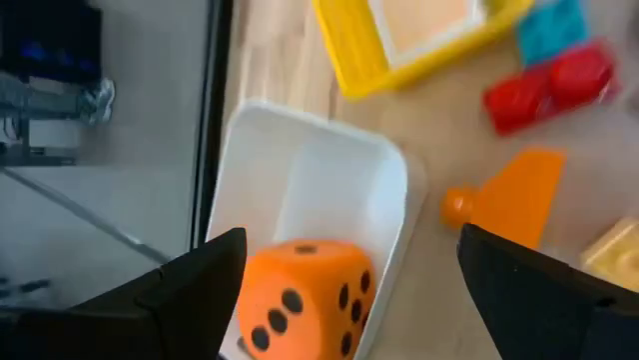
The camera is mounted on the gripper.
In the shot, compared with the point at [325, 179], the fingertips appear lower.
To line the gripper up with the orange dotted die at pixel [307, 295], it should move 20 mm left and 80 mm down.
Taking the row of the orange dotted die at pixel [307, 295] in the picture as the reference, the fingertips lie above it.
